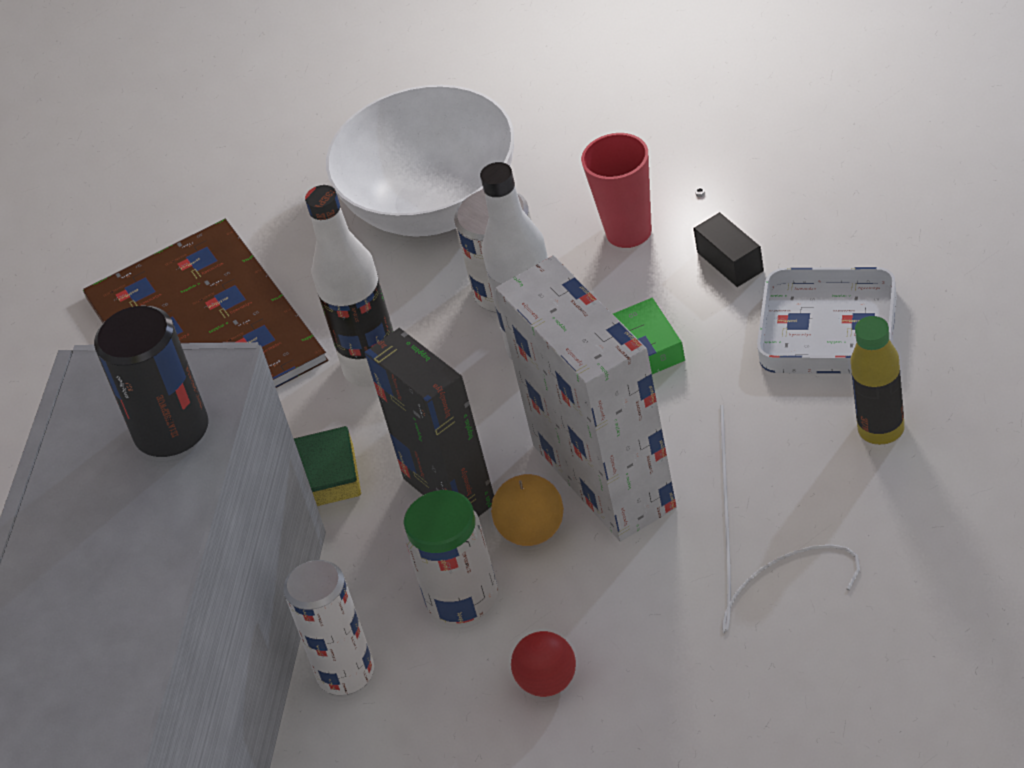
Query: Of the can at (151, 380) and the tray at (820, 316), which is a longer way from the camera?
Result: tray
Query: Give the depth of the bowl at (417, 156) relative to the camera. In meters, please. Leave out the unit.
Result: 2.71
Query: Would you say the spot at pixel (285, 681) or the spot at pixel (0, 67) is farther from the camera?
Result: spot at pixel (0, 67)
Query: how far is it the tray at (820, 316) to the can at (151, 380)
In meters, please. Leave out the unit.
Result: 0.72
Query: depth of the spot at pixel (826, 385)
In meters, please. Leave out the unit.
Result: 2.41
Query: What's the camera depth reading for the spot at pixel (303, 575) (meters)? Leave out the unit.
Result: 2.18
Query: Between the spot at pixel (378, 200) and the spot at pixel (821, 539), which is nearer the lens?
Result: spot at pixel (821, 539)
